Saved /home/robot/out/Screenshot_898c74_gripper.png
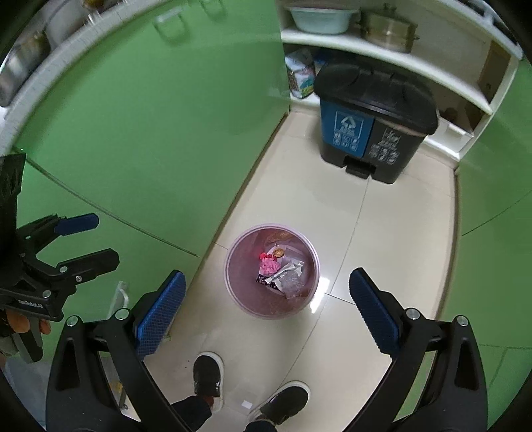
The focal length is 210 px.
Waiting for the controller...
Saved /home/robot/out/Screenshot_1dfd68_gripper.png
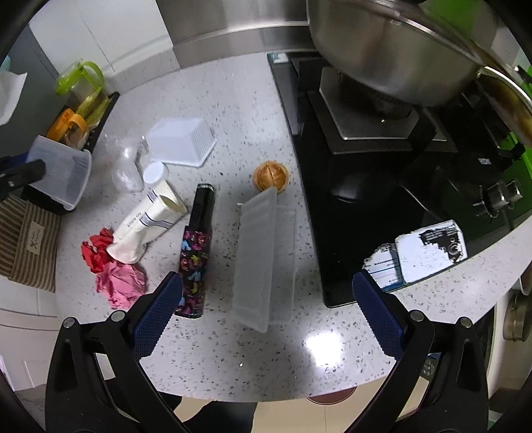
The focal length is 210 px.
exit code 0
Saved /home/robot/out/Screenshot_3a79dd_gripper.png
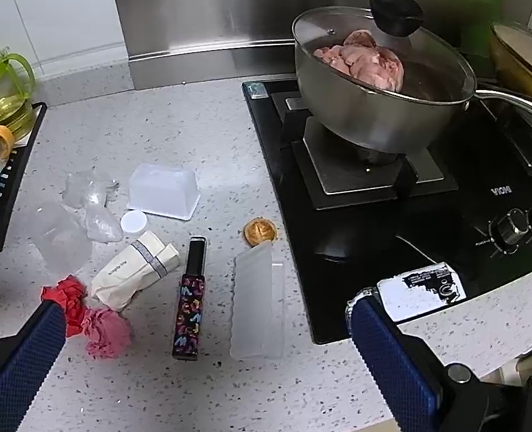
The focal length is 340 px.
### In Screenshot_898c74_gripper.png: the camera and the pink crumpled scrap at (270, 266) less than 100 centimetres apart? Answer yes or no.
yes

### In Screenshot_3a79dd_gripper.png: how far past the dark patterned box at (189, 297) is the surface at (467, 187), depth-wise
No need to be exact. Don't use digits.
thirteen centimetres

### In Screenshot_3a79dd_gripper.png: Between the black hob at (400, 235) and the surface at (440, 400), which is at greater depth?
the black hob at (400, 235)

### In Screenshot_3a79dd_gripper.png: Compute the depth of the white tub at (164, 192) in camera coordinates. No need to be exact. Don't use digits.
thirty-six centimetres

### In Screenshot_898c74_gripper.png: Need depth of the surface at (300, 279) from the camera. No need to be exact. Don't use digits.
fifty-two centimetres

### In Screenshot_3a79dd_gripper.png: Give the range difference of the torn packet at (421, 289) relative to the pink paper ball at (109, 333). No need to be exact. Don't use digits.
eight centimetres

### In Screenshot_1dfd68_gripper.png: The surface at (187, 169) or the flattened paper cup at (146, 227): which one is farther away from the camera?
the surface at (187, 169)

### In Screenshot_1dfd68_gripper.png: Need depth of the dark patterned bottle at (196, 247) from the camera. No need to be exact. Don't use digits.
seventeen centimetres

